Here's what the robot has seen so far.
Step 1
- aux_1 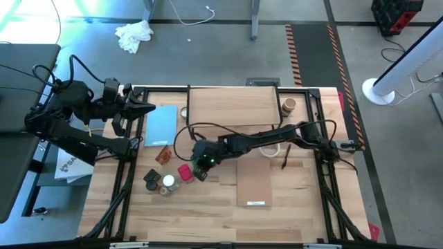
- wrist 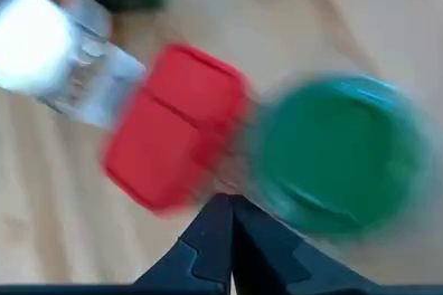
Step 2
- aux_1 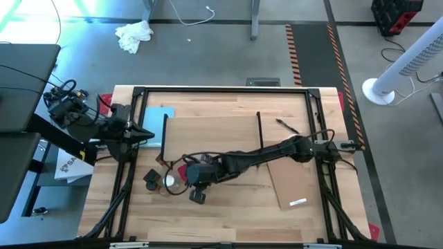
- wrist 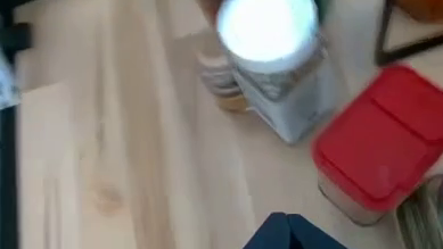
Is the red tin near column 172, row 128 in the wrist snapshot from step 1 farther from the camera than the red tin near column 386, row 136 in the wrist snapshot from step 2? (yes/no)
No.

